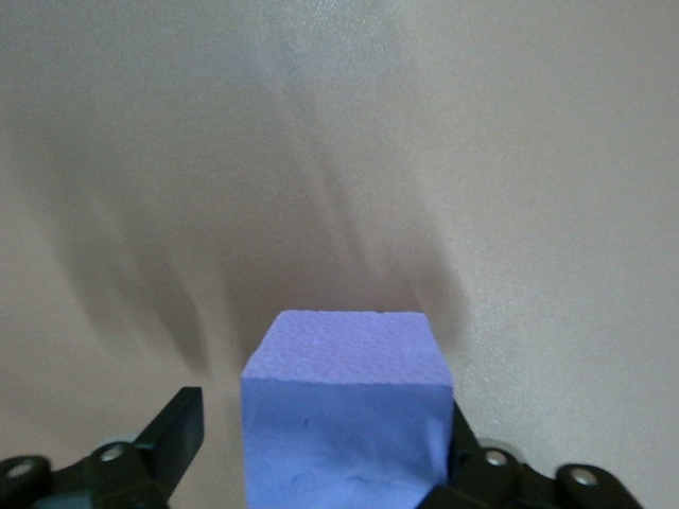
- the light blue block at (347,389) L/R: Right
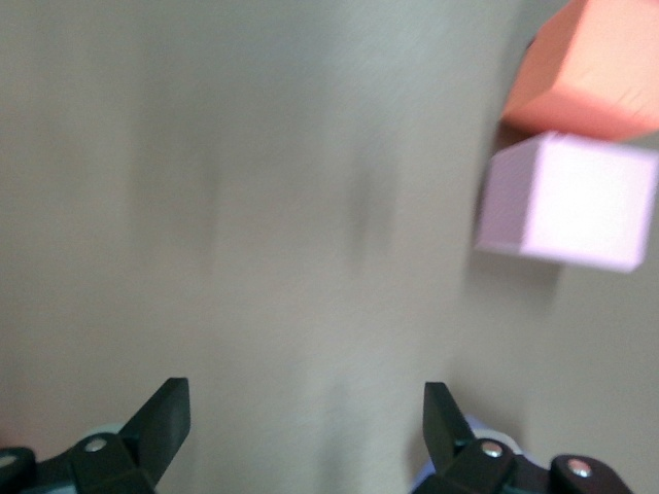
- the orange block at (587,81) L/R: Right
